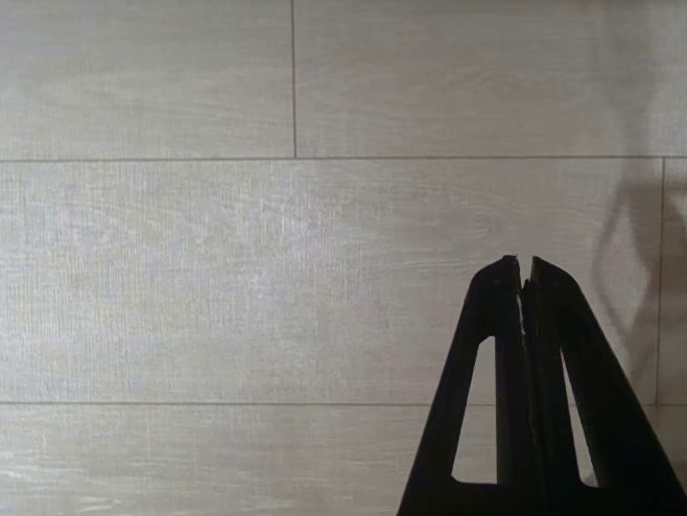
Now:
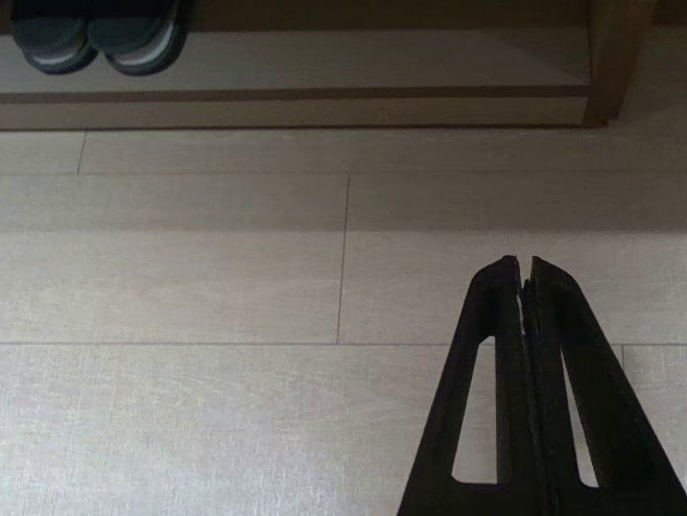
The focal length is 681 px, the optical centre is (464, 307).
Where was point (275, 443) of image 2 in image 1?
[230, 286]
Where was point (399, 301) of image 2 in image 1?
[372, 98]
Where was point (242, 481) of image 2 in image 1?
[198, 330]
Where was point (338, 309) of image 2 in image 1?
[293, 110]
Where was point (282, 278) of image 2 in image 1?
[213, 66]
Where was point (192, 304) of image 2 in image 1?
[99, 105]
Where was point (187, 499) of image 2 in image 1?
[136, 352]
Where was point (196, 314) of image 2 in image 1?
[107, 120]
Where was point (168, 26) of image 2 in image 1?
out of view
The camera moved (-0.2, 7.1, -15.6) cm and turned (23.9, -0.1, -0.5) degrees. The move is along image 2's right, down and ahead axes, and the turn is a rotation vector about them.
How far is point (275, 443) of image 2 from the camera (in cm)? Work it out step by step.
Match in image 1: (230, 286)
Lens distortion: small
Without the rotation = (230, 286) rotated by (-23.9, 0.1, 0.5) degrees = (212, 582)
Disparity in y = 582 - 443 = 139 px
Pixels from centre = 582 - 307 = 275 px
Depth = (focal length * move down - pixels from centre * move ahead) / disparity = (681 * 7.1 - 275 * (-15.6)) / 139 = (4835.1 - (-4290)) / 139 = 9125.1 / 139 = 65.6 cm
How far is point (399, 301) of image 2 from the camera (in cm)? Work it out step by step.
Match in image 1: (372, 98)
Lens distortion: small
Without the rotation = (372, 98) rotated by (-23.9, 0.1, 0.5) degrees = (377, 388)
Disparity in y = 388 - 301 = 87 px
Pixels from centre = 388 - 307 = 81 px
Depth = (focal length * move down - pixels from centre * move ahead) / disparity = (681 * 7.1 - 81 * (-15.6)) / 87 = (4835.1 - (-1263.6)) / 87 = 6098.7 / 87 = 70.1 cm
